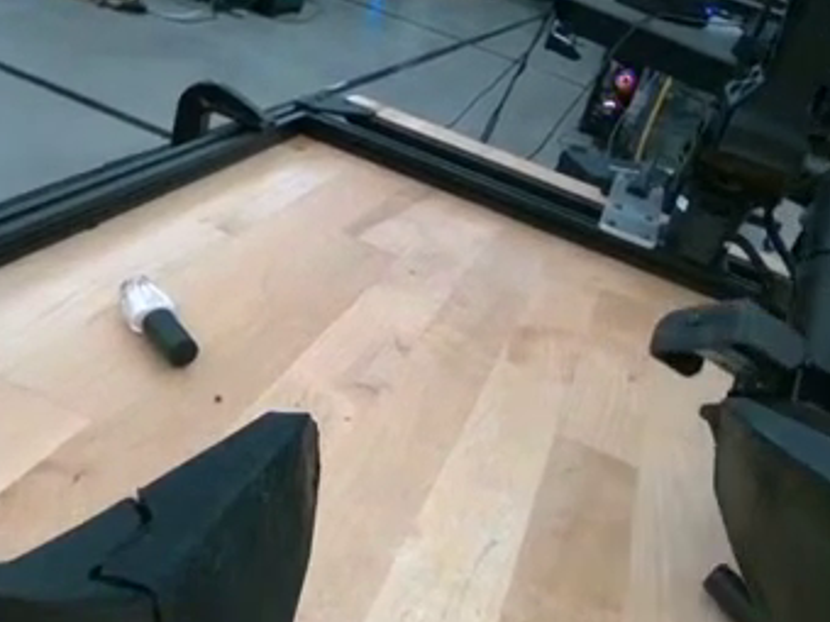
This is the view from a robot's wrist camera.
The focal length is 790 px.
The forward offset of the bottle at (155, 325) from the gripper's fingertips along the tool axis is ten inches.
